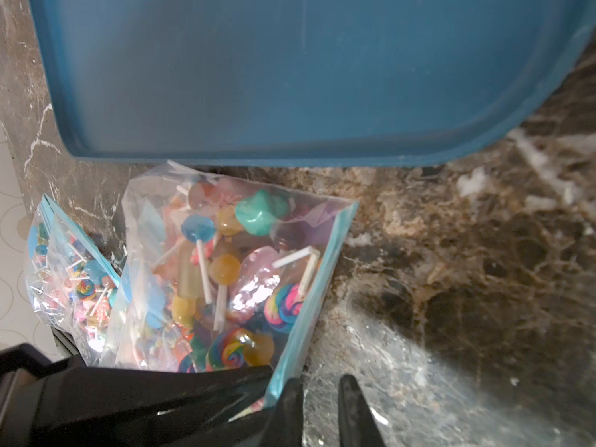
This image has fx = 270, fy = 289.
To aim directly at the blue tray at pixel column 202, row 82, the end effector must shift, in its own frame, up.
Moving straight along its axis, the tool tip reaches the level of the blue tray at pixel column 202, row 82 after 3.7 in.
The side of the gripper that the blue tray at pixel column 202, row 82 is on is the left.
